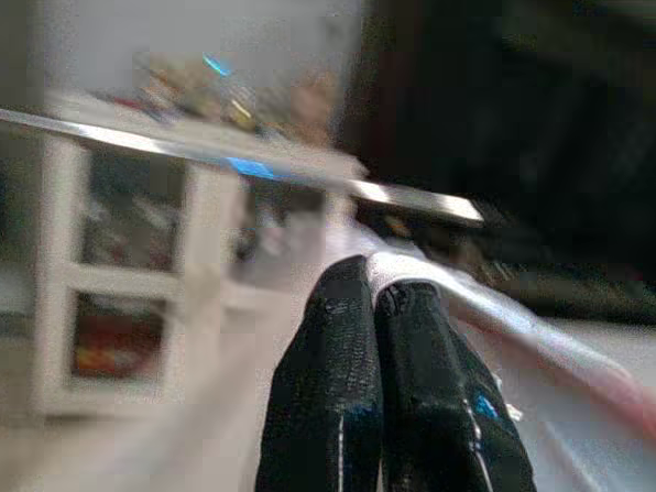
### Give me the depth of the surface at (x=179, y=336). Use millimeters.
1126 mm.

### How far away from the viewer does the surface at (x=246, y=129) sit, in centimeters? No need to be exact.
108 cm.

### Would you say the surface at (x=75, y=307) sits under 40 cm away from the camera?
Nope.

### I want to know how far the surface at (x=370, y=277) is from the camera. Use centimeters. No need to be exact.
8 cm.

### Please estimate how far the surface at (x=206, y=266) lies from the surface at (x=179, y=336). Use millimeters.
193 mm.

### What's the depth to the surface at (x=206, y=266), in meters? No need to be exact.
1.10 m.

